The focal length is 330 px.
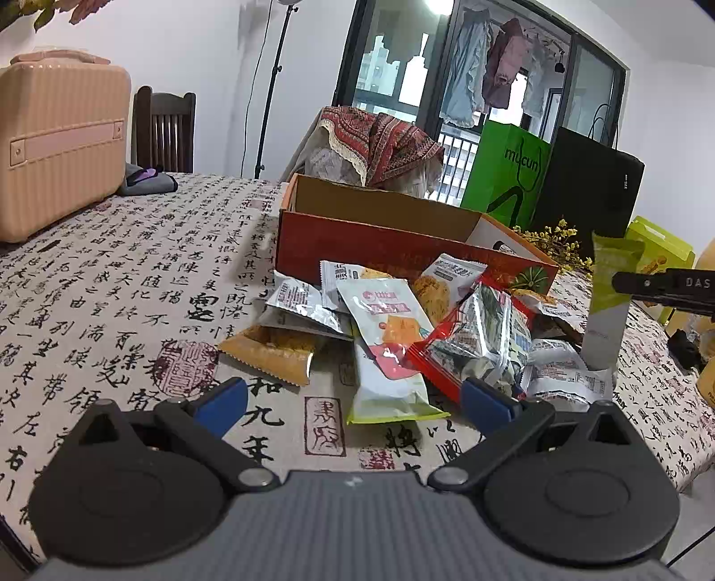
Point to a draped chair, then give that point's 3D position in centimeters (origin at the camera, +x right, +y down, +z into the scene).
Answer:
(380, 143), at (9.8, -58.2, 116.7)

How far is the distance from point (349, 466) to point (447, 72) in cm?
233.2

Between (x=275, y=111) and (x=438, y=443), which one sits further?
(x=275, y=111)

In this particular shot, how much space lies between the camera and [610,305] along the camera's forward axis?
0.224 meters

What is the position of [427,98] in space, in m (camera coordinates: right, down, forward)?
(0.477, -1.299, 1.866)

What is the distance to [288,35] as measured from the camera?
1.371 m

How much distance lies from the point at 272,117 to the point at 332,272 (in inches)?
66.44

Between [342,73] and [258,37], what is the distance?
22.61 inches

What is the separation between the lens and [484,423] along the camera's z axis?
0.109 metres

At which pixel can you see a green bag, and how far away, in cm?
(510, 174), 66.6 cm

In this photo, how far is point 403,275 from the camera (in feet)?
1.092

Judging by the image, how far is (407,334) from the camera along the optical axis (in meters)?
0.230

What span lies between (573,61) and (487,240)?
2.595 meters

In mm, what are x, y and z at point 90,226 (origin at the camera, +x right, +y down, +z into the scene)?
(-362, -98, 345)

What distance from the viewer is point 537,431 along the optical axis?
0.073m

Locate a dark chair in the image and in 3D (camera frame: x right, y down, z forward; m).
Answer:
[166,130], at (-0.600, -0.534, 0.844)

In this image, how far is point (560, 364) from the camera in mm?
230

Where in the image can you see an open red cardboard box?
(380,244)

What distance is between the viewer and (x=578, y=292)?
521 mm

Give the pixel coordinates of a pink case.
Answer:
[58,139]

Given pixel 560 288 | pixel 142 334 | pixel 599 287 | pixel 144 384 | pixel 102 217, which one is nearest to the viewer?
pixel 144 384

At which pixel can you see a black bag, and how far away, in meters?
[590, 183], 0.627 meters
